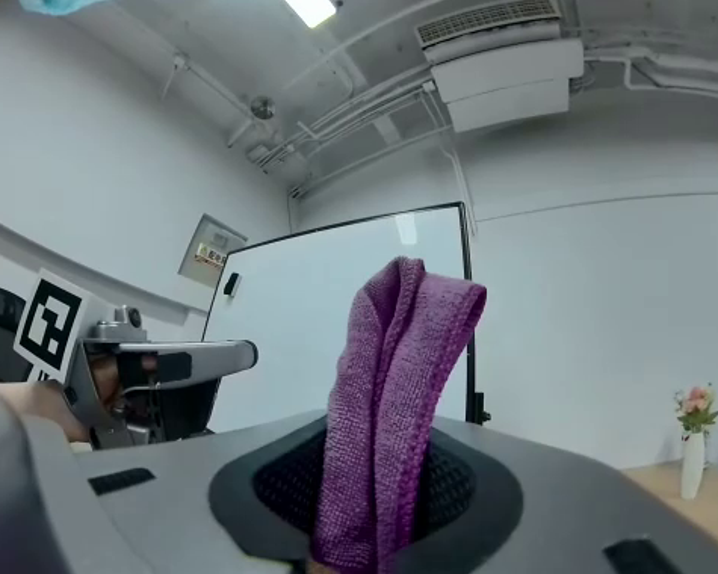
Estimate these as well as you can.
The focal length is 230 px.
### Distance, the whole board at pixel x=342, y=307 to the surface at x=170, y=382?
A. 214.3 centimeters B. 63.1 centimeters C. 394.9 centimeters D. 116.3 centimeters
B

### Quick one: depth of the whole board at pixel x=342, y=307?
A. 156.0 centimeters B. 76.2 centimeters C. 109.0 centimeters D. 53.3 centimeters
B

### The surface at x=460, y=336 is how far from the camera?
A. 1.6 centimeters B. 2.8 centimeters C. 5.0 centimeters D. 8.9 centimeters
D

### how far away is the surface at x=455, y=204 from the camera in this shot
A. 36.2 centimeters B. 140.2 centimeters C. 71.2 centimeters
C

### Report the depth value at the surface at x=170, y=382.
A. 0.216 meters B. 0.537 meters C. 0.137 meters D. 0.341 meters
C

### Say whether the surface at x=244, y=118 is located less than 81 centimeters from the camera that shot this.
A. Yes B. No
B

